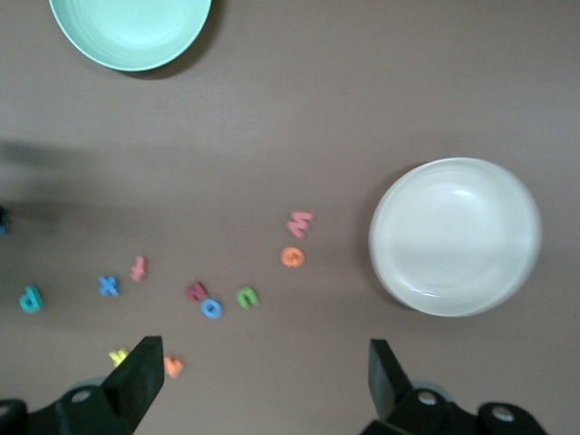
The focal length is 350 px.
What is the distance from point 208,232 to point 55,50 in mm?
310

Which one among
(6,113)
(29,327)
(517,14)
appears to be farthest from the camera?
(29,327)

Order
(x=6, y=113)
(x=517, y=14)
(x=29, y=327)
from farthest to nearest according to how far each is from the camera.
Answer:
(x=29, y=327)
(x=6, y=113)
(x=517, y=14)

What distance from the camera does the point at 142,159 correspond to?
465 millimetres

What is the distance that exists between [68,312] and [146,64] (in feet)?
1.185

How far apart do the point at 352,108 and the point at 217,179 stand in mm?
198

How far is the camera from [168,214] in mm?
473

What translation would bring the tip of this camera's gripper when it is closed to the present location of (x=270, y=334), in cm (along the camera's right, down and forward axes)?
(-1.9, 10.1, 32.3)

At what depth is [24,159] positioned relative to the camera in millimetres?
475

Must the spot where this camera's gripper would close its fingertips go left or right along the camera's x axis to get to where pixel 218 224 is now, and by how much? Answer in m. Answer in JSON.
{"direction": "left", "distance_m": 0.088}

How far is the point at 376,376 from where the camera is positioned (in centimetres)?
13.3

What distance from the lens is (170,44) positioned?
0.433 m

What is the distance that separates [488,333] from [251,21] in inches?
20.10

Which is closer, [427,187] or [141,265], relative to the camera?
[427,187]

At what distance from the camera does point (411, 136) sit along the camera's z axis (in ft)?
1.447

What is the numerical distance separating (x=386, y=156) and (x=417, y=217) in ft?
0.289

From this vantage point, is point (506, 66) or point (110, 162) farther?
point (110, 162)

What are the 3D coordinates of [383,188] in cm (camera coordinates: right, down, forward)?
(11.8, -3.9, 45.2)

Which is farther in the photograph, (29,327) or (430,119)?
(29,327)

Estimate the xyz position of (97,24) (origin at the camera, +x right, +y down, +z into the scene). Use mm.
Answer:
(-246, -245, 438)

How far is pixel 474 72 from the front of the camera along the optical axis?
0.427 m

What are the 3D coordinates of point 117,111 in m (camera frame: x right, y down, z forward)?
(-0.231, -0.142, 0.459)

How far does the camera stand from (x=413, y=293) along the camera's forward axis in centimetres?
45.6

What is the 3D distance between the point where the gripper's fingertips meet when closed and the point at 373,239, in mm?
296

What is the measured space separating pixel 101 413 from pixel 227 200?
377 mm

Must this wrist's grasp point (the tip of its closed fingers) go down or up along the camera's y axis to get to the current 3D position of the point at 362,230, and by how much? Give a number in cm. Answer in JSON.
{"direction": "up", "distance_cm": 4.4}

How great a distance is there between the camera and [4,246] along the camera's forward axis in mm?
493
